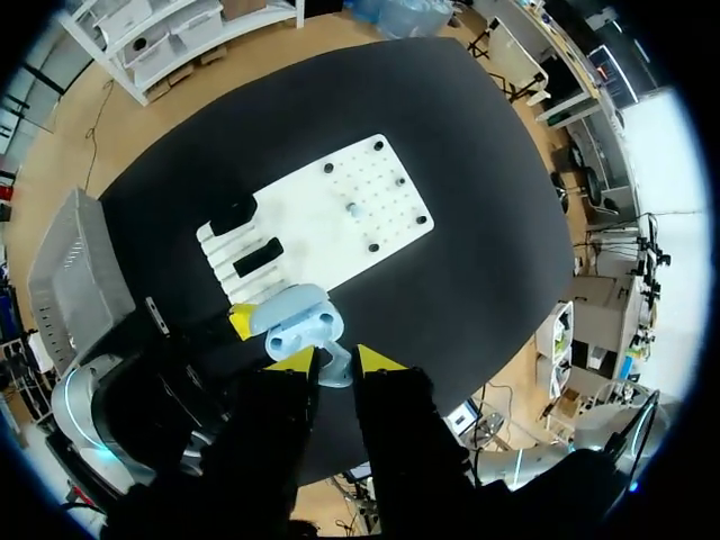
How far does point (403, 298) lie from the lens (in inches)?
12.89

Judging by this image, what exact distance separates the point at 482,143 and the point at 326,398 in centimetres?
50.7

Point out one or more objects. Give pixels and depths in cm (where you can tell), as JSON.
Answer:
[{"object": "open case", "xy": [295, 325], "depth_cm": 12.9}, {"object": "light blue earbud", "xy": [334, 368]}]

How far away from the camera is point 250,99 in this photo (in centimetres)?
28.3

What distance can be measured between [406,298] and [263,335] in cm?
20.5

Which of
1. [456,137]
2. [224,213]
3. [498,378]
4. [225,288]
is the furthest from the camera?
[498,378]

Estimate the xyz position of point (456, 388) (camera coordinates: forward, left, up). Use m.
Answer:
(0.352, -0.200, -0.228)

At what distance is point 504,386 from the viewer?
1182mm

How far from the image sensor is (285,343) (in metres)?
0.13

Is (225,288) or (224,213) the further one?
(225,288)

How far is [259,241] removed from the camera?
28.8 centimetres

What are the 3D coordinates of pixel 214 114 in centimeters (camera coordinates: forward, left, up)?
(27.5, 20.3, 23.0)

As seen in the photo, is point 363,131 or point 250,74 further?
point 250,74

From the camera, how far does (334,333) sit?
0.14m

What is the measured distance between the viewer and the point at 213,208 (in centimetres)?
28.3

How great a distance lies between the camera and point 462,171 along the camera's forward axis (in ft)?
1.11

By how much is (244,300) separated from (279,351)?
0.585ft

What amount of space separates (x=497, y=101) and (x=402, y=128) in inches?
11.45
